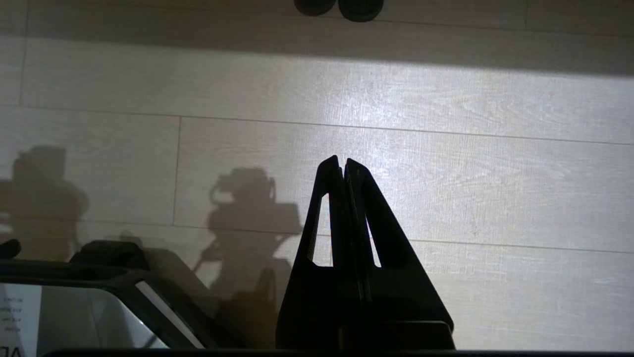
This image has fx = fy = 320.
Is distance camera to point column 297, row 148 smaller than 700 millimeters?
yes
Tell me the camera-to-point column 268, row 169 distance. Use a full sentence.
Point column 268, row 169 appears at a camera distance of 566 millimeters.
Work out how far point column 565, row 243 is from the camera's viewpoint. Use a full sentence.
Seen from the camera, point column 565, row 243 lies at a depth of 557 millimeters.
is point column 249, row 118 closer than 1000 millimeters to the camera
yes
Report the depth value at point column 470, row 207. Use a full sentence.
The range from the camera to point column 470, row 207 is 560 millimeters.
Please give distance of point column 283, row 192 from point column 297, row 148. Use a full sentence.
Point column 283, row 192 and point column 297, row 148 are 83 millimeters apart.
